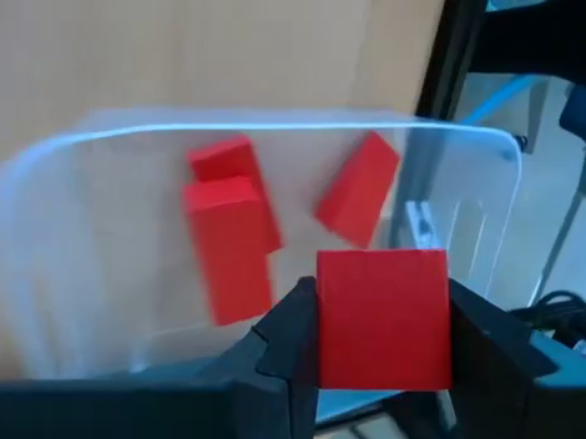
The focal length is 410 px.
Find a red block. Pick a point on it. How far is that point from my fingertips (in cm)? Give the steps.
Where the fingertips would meet: pixel (373, 299), depth ~ 11.0 cm
Red block: pixel (383, 287), depth ~ 8.7 cm
Ahead = object depth - fingertip depth = 8.7 - 11.0 = -2.3 cm
Right of the fingertips ~ 0.0 cm
Down from the fingertips ~ -0.6 cm
Straight-line distance = sqrt(ahead**2 + right**2 + down**2) = sqrt((-2.3)**2 + 0.0**2 + (-0.6)**2) = 2.4 cm
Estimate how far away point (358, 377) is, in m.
0.09
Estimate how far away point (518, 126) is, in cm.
116.2
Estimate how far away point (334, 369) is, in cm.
8.5
